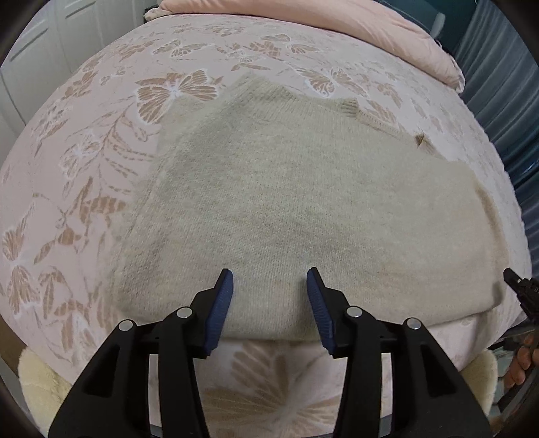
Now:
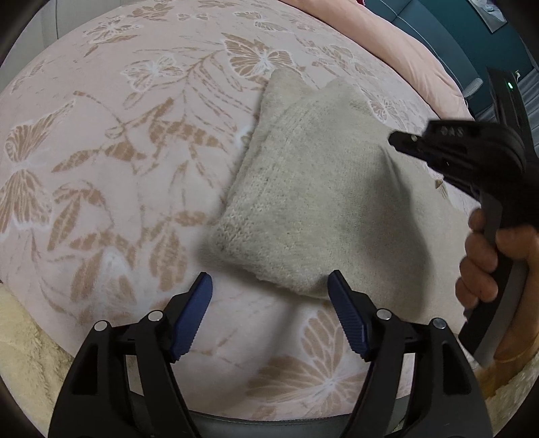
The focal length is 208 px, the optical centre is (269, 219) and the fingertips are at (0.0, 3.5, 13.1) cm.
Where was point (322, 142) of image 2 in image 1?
[199, 170]
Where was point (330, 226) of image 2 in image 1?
[216, 264]
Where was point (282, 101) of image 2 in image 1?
[168, 139]
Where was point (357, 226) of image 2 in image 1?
[258, 253]
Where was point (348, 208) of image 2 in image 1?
[243, 235]
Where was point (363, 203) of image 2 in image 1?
[264, 222]
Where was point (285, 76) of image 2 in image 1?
[175, 107]
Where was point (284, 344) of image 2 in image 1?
[210, 376]
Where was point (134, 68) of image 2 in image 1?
[66, 157]
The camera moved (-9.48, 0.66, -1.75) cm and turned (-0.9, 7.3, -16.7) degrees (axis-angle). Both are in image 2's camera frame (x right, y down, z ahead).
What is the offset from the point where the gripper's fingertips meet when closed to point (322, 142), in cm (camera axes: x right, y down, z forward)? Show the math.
Same point in image 1: (199, 170)
Lens distortion: small
Without the rotation = (199, 170) rotated by (0.9, -7.3, 16.7) degrees = (187, 141)
Shift in x = 187 - 322 = -135 px
Pixels from centre = 187 - 269 = -82 px
Depth = (focal length × move right - pixels from centre × move ahead) / shift = (208 × (-9.48) - (-82) × (-1.75)) / (-135) = (-1971.84 - 143.5) / (-135) = -2115.34 / (-135) = 15.7 cm
Right of the camera ≈ 4.3 cm
Down from the camera ≈ -6.2 cm
Offset = (right, down, depth) - fingertips = (4.3, -6.2, 15.7) - (0.0, 3.5, 13.1) = (4.3, -9.7, 2.6) cm
Between the fingers? no
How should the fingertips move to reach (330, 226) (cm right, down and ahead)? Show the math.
Same point in image 1: (216, 264)
Lens distortion: small
Without the rotation = (216, 264) rotated by (0.9, -7.3, 16.7) degrees = (176, 241)
Shift in x = 176 - 330 = -154 px
Pixels from centre = 176 - 269 = -93 px
Depth = (focal length × move right - pixels from centre × move ahead) / shift = (208 × (-9.48) - (-93) × (-1.75)) / (-154) = (-1971.84 - 162.75) / (-154) = -2134.59 / (-154) = 13.9 cm
Right of the camera ≈ 4.2 cm
Down from the camera ≈ 0.5 cm
Offset = (right, down, depth) - fingertips = (4.2, 0.5, 13.9) - (0.0, 3.5, 13.1) = (4.2, -3.0, 0.8) cm
Between the fingers? no
